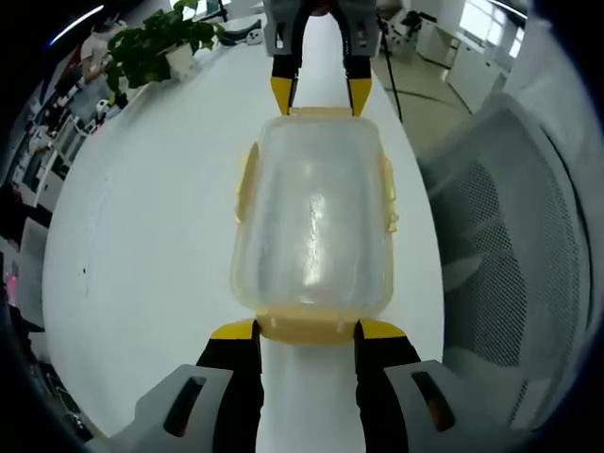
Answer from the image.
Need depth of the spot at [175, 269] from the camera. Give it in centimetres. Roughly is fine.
20 cm
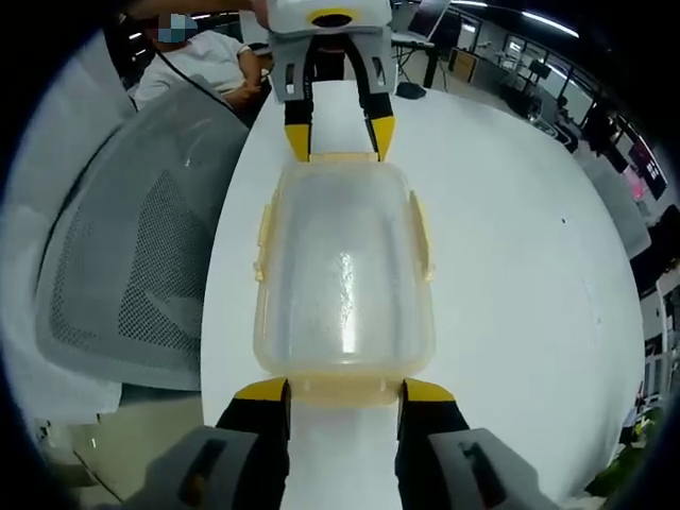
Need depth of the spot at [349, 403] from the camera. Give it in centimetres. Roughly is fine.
11 cm
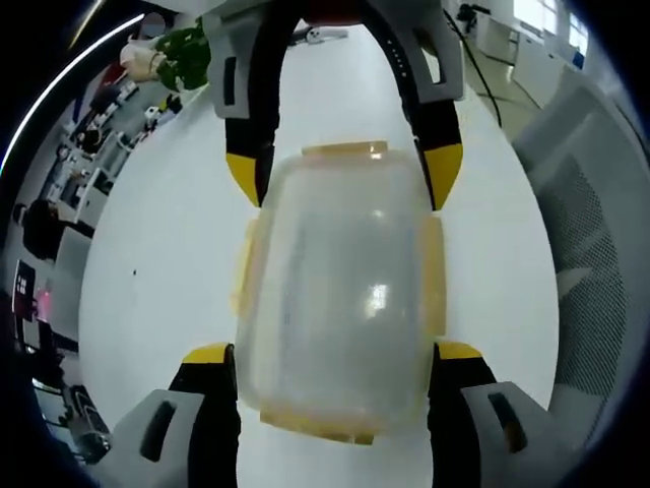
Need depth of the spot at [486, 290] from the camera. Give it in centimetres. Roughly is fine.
15 cm
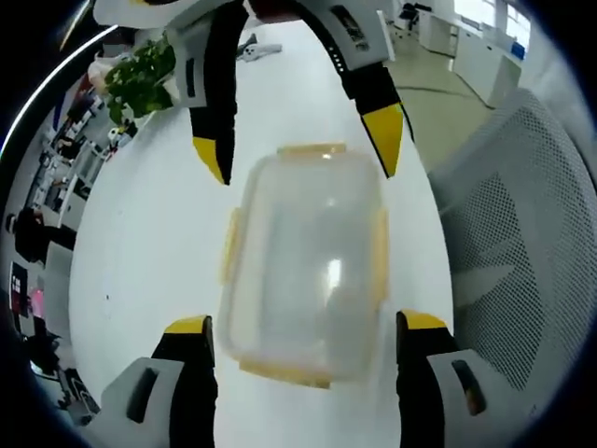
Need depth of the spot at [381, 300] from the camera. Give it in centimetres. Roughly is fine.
17 cm
